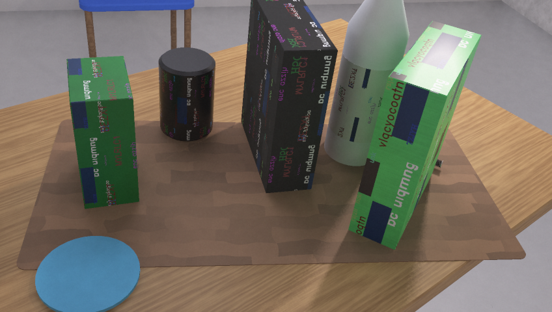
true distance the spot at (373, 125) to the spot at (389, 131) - 16.1 cm
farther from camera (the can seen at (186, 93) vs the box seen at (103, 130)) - The can
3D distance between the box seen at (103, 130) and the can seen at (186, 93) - 15.5 cm
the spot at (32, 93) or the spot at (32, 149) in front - The spot at (32, 149)
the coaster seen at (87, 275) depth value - 57.3 cm
